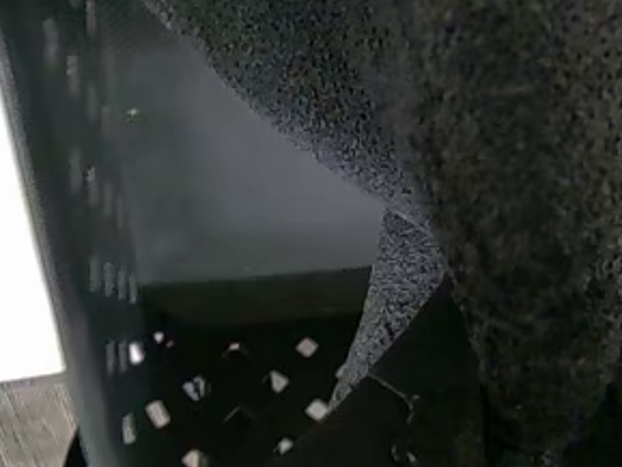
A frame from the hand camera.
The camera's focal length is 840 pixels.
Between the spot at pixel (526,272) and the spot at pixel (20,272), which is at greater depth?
My answer is the spot at pixel (20,272).
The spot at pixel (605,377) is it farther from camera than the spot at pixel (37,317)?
No
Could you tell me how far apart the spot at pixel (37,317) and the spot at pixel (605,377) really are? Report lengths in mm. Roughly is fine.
174 mm or so.
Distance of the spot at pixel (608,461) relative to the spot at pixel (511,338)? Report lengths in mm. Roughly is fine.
My estimate is 14 mm.
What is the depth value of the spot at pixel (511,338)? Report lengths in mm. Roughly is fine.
78 mm, roughly.
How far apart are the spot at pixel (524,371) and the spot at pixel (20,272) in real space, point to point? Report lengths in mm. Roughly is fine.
roughly 158 mm
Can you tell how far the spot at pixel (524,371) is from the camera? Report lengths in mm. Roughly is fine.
Approximately 77 mm.
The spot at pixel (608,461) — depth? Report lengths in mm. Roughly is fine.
70 mm, roughly.
